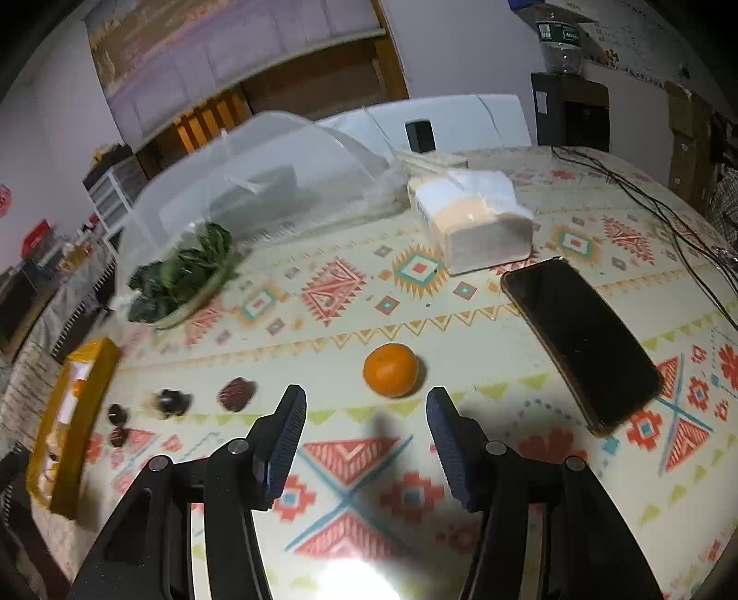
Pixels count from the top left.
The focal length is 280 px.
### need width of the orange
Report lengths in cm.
3.6 cm.

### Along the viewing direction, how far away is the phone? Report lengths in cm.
15.7 cm.

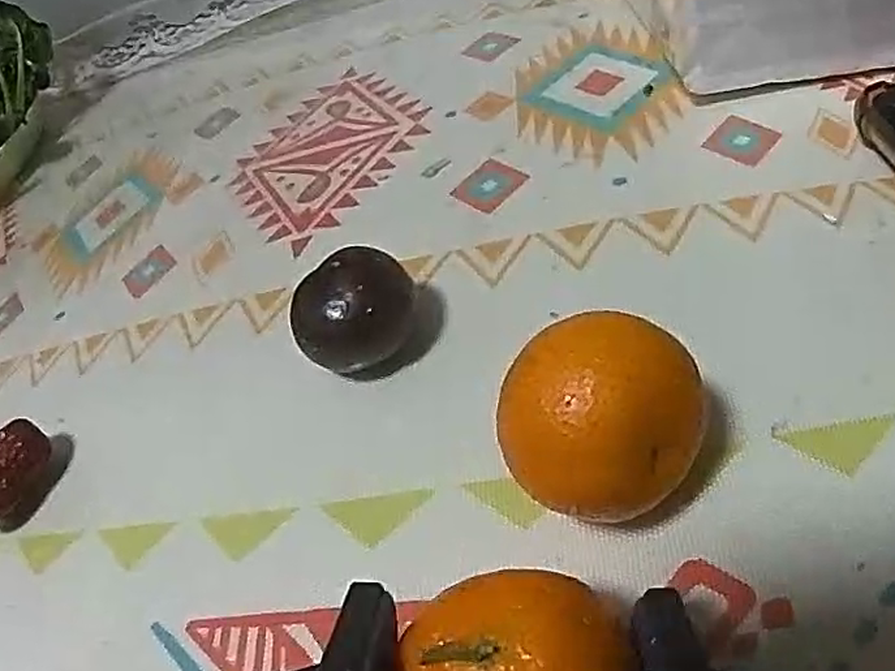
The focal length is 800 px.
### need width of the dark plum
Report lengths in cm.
3.0 cm.

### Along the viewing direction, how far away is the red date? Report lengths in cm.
17.8 cm.

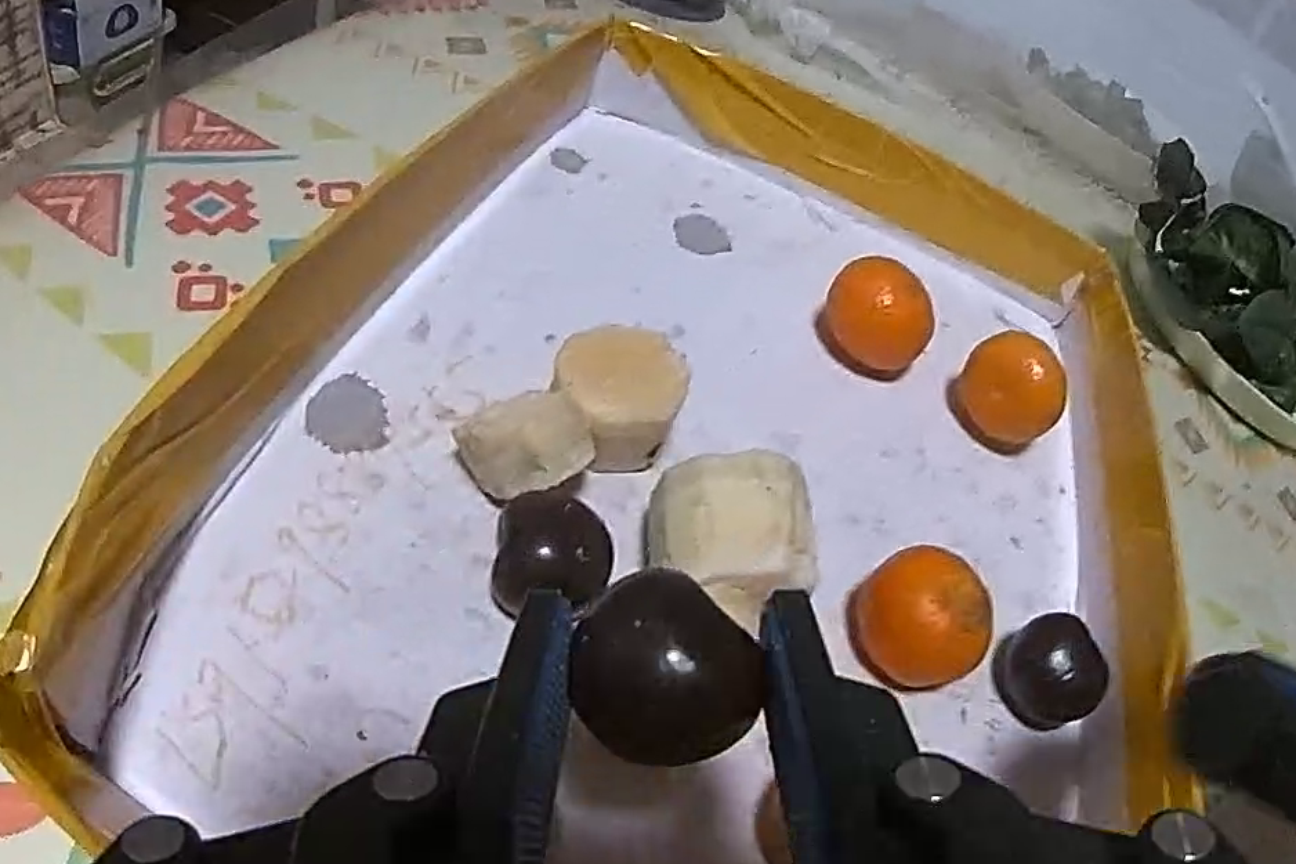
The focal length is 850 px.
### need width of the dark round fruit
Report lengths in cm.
3.0 cm.

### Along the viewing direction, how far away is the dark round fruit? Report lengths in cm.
11.8 cm.

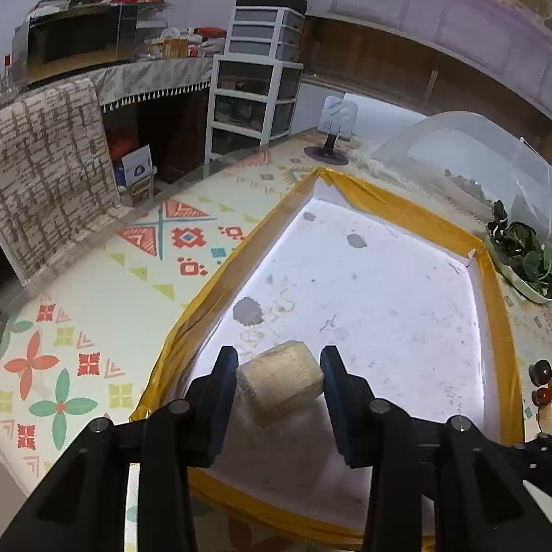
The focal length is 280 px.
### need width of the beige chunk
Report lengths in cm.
3.5 cm.

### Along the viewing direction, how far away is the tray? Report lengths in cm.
22.4 cm.

